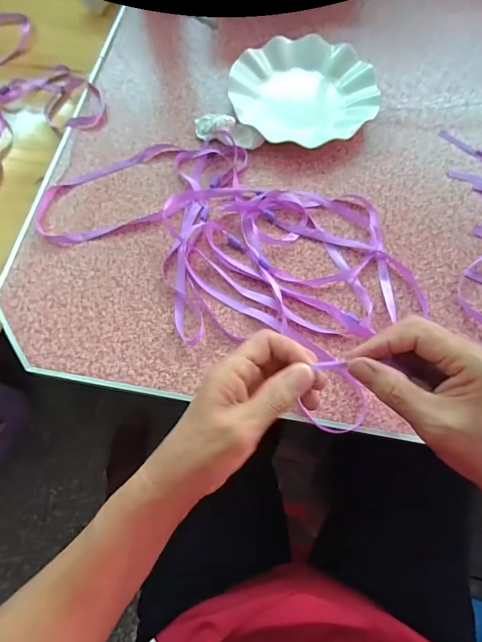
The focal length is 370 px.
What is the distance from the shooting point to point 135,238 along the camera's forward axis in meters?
0.426

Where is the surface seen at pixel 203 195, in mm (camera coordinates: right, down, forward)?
(-44, -148, 440)

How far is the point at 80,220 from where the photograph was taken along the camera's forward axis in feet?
1.425

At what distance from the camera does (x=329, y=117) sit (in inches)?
18.61

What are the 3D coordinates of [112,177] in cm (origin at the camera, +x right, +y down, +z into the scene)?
(-15.7, -17.5, 45.6)

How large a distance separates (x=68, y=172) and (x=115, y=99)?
0.422ft

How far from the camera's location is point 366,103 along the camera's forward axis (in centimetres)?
47.3

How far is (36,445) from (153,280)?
0.925 m

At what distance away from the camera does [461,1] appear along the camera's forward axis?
1.855 ft

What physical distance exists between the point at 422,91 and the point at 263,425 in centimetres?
51.0

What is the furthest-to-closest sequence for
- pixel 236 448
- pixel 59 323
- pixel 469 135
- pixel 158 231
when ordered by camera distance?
pixel 469 135
pixel 158 231
pixel 59 323
pixel 236 448

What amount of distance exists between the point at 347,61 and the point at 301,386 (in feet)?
1.522

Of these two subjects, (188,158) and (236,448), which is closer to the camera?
(236,448)

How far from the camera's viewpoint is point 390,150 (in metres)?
0.467

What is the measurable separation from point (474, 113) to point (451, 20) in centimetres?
18.7

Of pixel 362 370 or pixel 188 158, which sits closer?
pixel 362 370

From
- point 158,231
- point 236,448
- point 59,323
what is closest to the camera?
point 236,448

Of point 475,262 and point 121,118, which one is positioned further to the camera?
point 121,118

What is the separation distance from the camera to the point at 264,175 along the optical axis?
455 millimetres

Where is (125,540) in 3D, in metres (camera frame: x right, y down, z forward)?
(-0.077, 0.146, 0.250)

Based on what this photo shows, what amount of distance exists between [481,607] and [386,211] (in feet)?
2.070

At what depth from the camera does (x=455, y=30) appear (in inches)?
21.46

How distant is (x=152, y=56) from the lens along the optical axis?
532 millimetres
